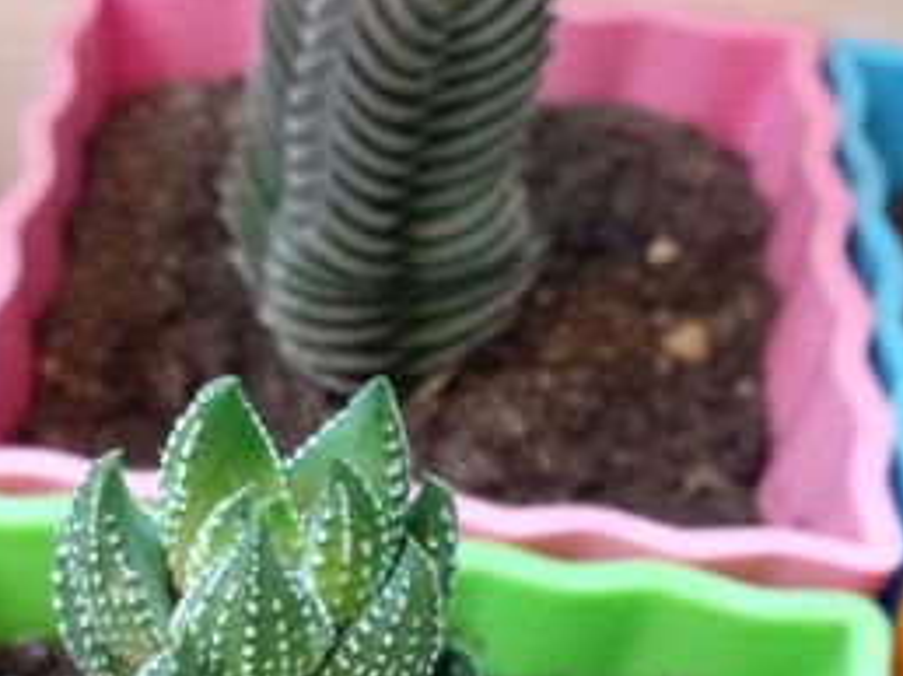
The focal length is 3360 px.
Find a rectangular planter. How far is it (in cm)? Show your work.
Location: (582, 68)
Edge pixels: (15, 180), (869, 327)
Size in the image = √((869 - 15)² + (327 - 180)²) = 867 px
Real size ≈ 9.4 cm
Depth = focal length × real size / size in the image = 3360 × 9.4 / 867 = 36.4 cm
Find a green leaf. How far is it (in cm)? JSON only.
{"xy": [110, 583], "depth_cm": 26.0}
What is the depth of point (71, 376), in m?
0.362
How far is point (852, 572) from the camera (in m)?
0.327
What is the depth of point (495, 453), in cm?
35.7
